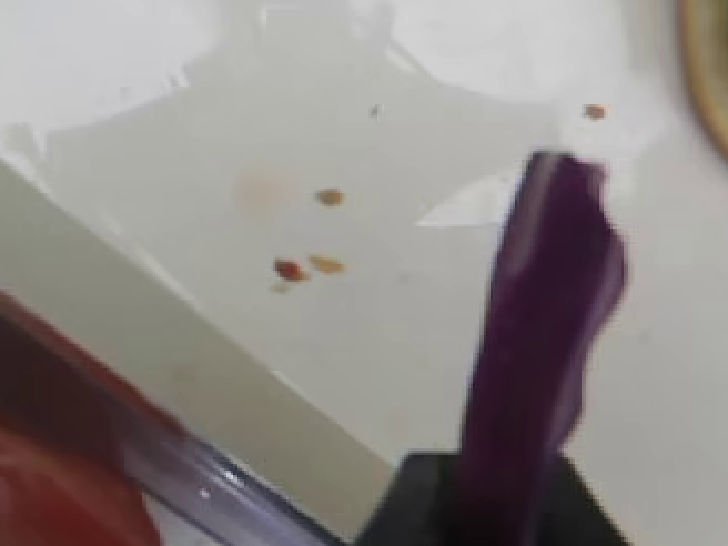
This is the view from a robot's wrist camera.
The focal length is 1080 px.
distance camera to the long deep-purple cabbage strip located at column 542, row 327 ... 98 millimeters
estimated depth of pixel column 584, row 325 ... 98 millimeters
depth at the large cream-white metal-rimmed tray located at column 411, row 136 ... 194 millimeters
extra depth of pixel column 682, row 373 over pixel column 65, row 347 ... 36 millimeters
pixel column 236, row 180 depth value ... 194 millimeters
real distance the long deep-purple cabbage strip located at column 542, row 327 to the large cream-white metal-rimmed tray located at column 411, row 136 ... 100 millimeters
